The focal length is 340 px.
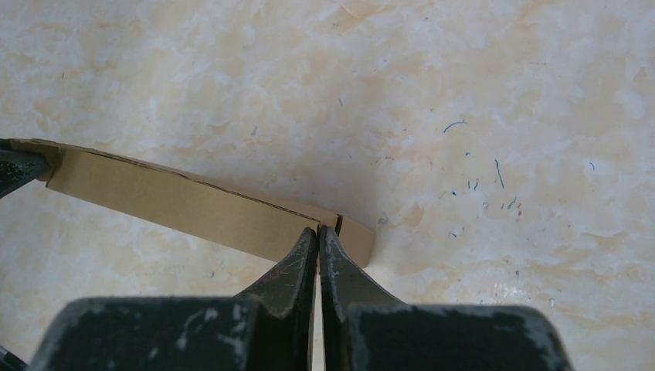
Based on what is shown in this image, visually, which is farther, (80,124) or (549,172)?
(80,124)

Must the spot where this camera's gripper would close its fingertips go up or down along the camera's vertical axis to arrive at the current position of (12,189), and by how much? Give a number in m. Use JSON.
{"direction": "up", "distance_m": 0.019}

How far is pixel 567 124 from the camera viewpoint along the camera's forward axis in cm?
26.4

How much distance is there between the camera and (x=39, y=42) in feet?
1.45

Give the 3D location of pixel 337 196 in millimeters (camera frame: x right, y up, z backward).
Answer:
(8, -8, -302)

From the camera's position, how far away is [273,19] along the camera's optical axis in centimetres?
35.3

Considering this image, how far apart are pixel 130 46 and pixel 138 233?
22.7 centimetres

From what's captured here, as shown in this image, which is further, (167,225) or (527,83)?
(527,83)

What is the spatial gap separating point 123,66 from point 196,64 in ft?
0.34

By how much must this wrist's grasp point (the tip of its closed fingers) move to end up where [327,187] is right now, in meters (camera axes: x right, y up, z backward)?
(0.004, 0.021, -0.156)

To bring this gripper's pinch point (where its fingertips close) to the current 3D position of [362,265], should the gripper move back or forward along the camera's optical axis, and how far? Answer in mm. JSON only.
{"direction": "forward", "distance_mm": 126}

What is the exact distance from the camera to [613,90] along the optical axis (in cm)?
26.0

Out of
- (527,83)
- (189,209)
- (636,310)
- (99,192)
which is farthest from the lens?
(527,83)

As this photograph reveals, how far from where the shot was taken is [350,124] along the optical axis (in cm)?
31.0

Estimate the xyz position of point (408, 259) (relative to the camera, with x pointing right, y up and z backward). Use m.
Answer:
(0.067, -0.059, -0.277)

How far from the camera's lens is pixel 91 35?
0.42 metres

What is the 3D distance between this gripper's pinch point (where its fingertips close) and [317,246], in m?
0.02

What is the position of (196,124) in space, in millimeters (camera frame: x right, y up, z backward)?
(-140, 68, -355)

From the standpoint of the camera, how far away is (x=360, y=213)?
0.963 feet

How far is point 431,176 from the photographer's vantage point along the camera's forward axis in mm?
284

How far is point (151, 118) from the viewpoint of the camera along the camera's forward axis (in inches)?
14.64

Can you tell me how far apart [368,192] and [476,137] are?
10.3 centimetres

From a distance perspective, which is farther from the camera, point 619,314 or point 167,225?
point 619,314

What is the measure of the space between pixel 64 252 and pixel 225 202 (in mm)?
319

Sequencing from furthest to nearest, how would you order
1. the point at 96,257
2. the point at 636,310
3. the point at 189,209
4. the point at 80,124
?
1. the point at 80,124
2. the point at 96,257
3. the point at 636,310
4. the point at 189,209

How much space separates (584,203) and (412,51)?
0.621ft

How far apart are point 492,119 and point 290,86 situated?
0.622 feet
